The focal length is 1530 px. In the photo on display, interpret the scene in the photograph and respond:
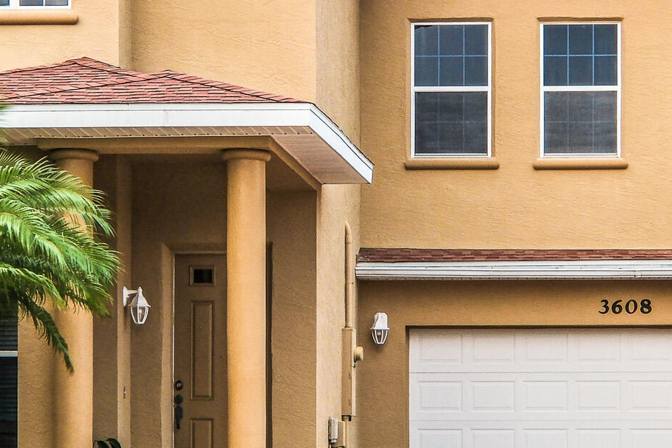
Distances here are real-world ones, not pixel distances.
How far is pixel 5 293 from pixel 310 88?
4.17m

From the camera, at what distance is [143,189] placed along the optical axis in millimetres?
15363

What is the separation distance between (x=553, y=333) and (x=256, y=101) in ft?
23.1

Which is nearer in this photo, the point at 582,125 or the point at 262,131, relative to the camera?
the point at 262,131

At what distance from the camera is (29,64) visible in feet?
48.9

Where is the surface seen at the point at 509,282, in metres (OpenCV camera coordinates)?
(2.03, 0.69, 18.25)

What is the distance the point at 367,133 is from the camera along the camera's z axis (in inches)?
731

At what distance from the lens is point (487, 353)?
18.4 metres

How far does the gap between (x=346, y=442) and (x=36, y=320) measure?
543cm

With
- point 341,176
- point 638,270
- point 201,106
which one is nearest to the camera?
point 201,106

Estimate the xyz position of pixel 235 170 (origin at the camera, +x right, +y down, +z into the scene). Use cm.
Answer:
(-87, -46, 1323)

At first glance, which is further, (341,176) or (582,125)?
(582,125)

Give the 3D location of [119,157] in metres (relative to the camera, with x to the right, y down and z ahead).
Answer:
(-2.08, -0.64, 14.62)

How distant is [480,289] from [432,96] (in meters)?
2.41

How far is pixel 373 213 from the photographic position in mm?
18517

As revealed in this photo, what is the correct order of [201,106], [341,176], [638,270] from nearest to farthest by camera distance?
[201,106] < [341,176] < [638,270]

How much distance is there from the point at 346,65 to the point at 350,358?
330 cm

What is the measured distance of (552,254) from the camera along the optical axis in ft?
59.9

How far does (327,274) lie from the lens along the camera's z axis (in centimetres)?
1575

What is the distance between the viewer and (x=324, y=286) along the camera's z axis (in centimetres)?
1559

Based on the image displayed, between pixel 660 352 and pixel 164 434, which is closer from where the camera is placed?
pixel 164 434

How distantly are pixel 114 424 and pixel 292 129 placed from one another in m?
3.76

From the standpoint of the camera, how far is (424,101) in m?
18.6
